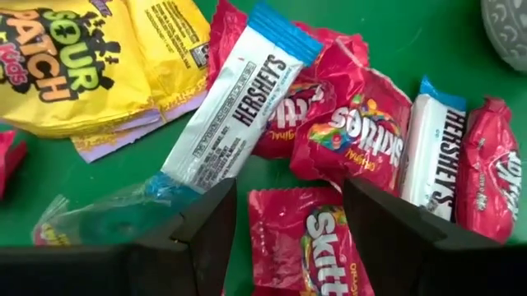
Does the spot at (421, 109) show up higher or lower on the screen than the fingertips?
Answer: higher
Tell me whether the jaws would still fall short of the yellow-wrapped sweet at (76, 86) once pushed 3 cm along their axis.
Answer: no
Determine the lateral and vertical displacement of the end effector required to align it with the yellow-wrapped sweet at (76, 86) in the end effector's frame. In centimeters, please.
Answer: 8.5 cm to the left, 4.1 cm up
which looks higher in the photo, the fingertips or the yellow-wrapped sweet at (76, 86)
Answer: the yellow-wrapped sweet at (76, 86)
